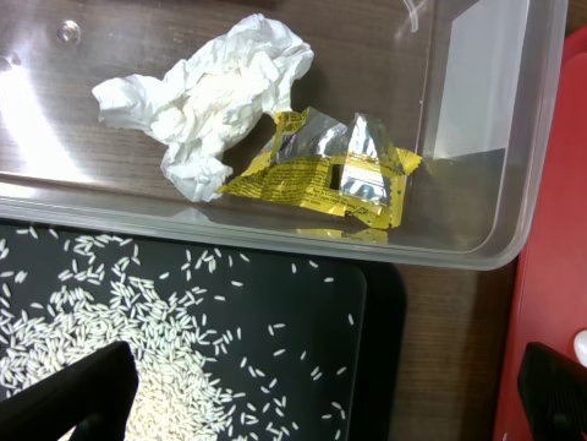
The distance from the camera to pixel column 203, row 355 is 227 millimetres.
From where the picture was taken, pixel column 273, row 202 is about 226 millimetres away.
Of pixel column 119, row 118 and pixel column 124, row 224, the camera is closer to pixel column 124, row 224.
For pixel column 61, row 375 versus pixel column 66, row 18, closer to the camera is pixel column 61, row 375.
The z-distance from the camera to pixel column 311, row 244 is 138 millimetres.
